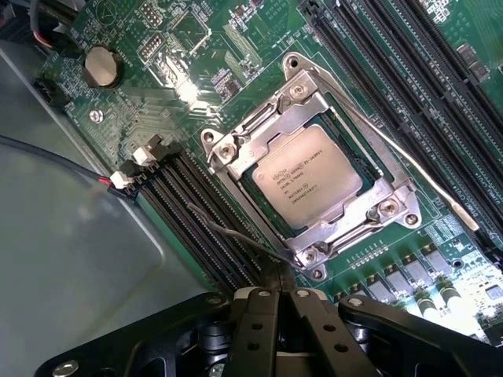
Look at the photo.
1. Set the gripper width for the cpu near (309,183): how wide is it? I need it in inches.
~1.7 inches
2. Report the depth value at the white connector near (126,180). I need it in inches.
~6.5 inches
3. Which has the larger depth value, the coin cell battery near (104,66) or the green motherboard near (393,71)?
The coin cell battery
